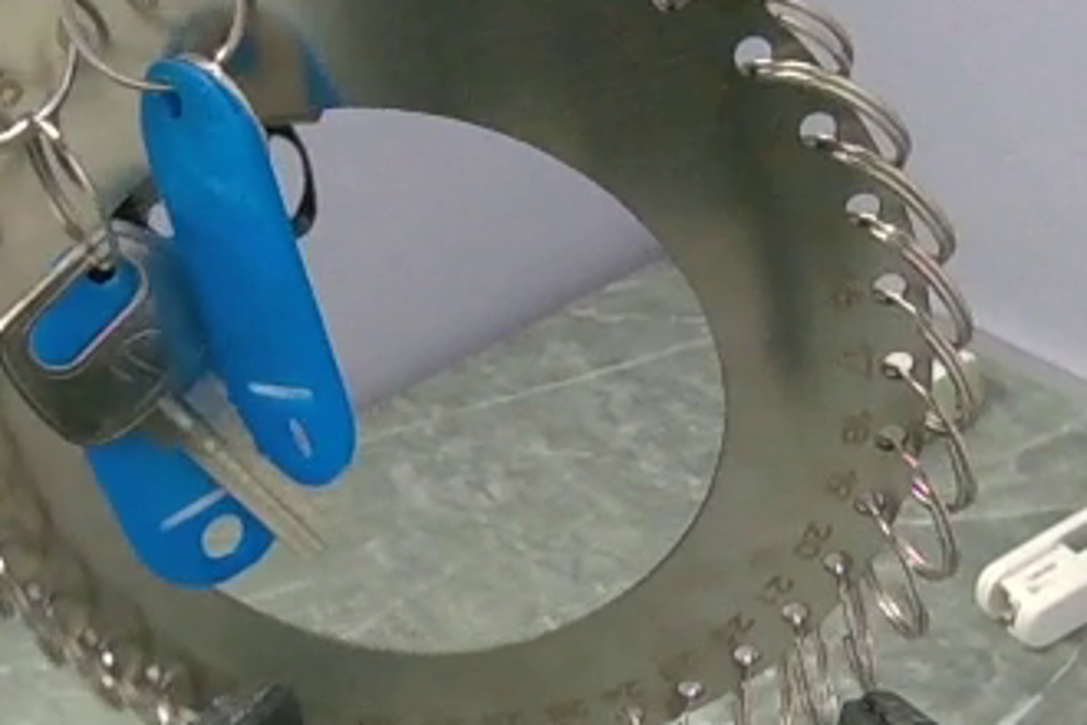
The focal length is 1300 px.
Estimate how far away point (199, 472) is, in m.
0.159
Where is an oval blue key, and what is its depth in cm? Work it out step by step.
Position in the image: (248, 281)
Opposite edges: (176, 59), (313, 482)
Size in the image = √((313 − 176)² + (482 − 59)²) = 445 px
True size ≈ 4.8 cm
Depth = focal length × true size / size in the image = 1300 × 4.8 / 445 = 14.0 cm
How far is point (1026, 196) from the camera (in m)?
0.700
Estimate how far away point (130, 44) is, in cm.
13.9
